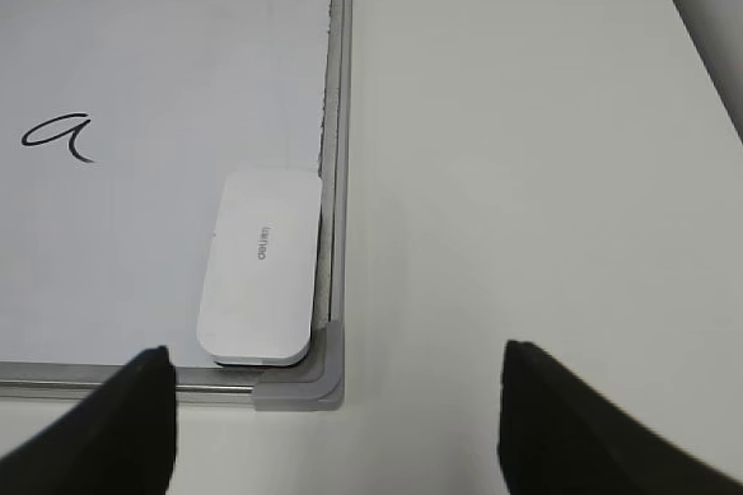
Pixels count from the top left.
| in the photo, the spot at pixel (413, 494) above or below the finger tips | below |
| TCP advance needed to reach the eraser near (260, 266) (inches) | 9.0 |
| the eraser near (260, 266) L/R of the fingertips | left |
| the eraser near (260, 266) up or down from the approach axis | down |
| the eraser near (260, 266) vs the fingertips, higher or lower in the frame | higher |
